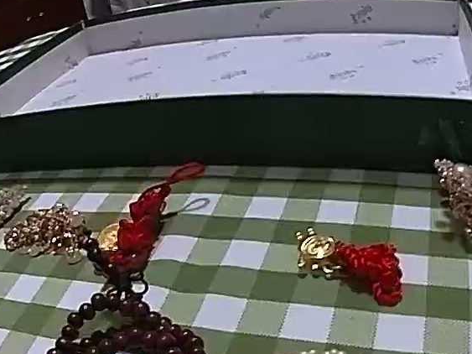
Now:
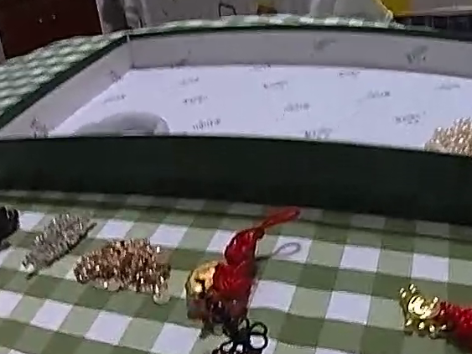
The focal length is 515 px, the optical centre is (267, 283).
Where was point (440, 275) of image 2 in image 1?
[347, 218]
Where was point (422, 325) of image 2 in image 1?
[315, 265]
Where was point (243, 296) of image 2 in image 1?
[144, 250]
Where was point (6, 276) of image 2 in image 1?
out of view
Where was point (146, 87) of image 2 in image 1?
[97, 69]
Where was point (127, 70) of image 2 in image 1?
[84, 56]
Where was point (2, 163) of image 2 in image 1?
out of view
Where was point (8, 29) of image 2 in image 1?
out of view
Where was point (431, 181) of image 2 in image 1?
[338, 126]
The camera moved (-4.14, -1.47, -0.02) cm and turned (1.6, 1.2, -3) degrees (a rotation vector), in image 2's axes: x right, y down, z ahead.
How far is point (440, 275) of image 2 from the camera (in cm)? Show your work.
Match in image 1: (347, 218)
Lens distortion: too large to triangulate
Depth ≈ 19.6 cm
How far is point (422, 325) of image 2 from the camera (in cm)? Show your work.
Match in image 1: (315, 265)
Lens distortion: too large to triangulate
Depth ≈ 17.4 cm
